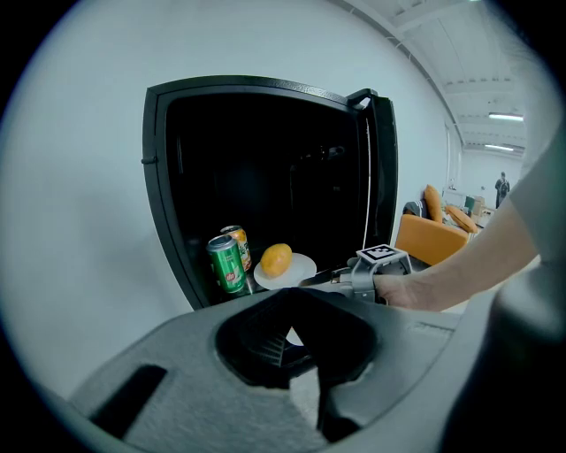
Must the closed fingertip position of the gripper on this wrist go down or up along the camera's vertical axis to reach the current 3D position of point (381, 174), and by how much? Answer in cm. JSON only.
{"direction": "up", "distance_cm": 14.8}

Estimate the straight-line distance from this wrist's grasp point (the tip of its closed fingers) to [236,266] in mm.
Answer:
183

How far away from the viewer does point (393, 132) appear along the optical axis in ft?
0.570

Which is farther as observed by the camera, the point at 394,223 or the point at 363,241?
the point at 363,241

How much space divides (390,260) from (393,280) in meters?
0.036

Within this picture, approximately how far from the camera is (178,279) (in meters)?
0.163

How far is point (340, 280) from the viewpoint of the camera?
0.194 metres

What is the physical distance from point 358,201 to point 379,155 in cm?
10.3

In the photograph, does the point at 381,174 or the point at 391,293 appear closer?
the point at 391,293

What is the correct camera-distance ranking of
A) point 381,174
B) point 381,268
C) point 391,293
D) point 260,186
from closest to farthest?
point 391,293
point 381,268
point 381,174
point 260,186

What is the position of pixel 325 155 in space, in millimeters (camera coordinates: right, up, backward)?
(88, 153, -264)

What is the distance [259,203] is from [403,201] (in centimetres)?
144.0

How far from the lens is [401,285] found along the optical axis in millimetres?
127

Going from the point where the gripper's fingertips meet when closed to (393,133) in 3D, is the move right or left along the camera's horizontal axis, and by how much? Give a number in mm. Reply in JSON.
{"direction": "right", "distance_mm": 190}

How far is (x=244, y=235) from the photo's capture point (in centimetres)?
32.5

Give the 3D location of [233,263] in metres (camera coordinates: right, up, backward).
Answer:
(-0.103, -0.075, -0.248)

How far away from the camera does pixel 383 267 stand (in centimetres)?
16.9

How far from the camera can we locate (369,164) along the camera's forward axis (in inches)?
8.81

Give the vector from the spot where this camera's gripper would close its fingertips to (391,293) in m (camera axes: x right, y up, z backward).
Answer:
(0.124, -0.032, -0.021)

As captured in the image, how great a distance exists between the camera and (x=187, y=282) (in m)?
0.169

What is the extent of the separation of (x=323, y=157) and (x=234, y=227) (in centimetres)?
26.8

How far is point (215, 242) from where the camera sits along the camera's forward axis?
0.243 m

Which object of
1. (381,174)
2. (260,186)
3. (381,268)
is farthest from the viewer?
(260,186)

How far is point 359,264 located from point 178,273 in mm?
274

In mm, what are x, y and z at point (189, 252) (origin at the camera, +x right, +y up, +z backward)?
(-142, -40, -172)

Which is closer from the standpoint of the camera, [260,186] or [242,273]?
[242,273]

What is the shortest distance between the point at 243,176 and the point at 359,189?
0.358 meters
